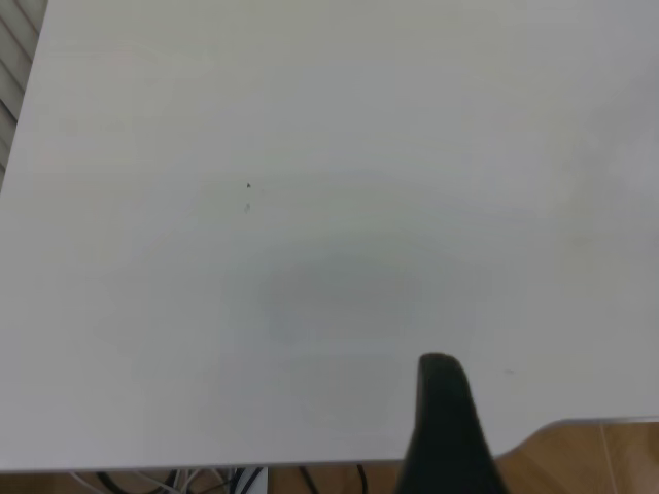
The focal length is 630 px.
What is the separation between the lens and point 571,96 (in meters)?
0.59

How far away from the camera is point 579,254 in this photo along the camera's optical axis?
526 mm

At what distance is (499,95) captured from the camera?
23.58 inches

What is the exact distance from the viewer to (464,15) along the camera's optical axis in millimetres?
643

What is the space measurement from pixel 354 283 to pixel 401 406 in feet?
1.38

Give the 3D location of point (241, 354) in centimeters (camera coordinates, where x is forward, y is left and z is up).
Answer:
(50.1, 7.6, -8.0)

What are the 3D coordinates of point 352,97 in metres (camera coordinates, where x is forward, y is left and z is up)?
(0.605, -0.015, 0.151)

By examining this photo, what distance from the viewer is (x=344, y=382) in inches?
19.23

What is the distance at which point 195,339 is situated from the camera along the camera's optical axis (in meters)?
0.51

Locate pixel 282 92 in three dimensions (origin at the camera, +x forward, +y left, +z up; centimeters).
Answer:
(61.1, 5.2, 15.7)

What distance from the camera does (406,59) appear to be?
2.042 feet

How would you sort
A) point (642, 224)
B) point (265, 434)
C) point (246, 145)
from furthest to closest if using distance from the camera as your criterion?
point (246, 145) → point (642, 224) → point (265, 434)

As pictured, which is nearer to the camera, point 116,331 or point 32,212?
point 116,331

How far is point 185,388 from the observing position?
492mm

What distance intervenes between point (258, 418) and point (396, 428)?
40.1 centimetres

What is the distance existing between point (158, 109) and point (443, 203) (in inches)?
11.27

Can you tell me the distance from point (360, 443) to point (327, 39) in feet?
1.30

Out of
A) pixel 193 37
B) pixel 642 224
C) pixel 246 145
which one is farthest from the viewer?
pixel 193 37

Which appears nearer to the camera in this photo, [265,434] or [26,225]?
[265,434]

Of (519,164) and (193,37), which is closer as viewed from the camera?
(519,164)

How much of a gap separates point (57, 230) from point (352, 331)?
27.5cm

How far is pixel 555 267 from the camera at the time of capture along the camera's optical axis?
522 millimetres

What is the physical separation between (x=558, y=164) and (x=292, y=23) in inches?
11.81
